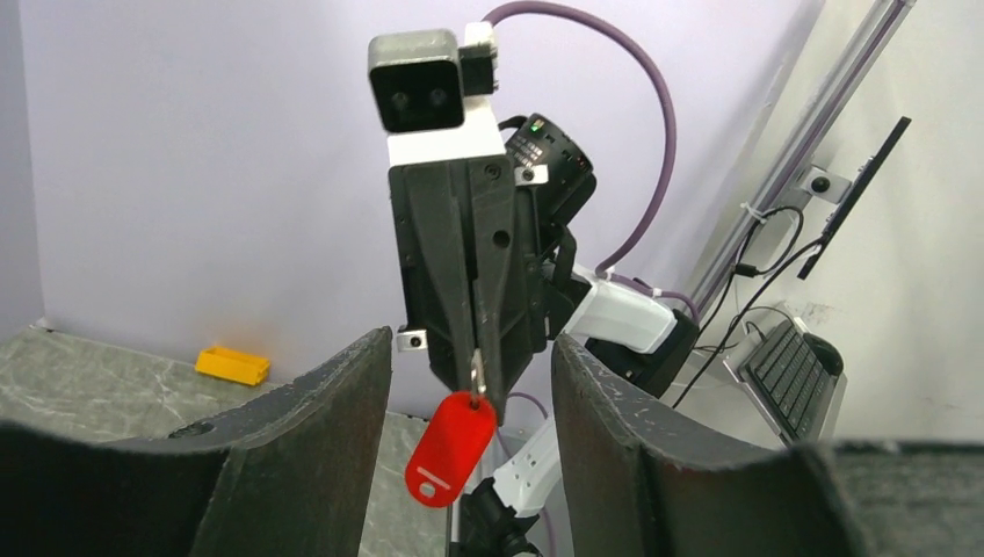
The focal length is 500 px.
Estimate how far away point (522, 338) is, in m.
0.242
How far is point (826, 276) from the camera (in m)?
1.024
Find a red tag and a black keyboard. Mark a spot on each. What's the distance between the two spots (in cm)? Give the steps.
Red tag: pixel (460, 432), depth ≈ 17.5 cm
Black keyboard: pixel (783, 371), depth ≈ 76.1 cm
Gap across the image ≈ 46.8 cm
Depth gap = 76.1 - 17.5 = 58.6 cm
Total distance = √(gap across the image² + depth gap²) = √(46.8² + 58.6²) = 75.0 cm
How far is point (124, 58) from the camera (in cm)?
65.1
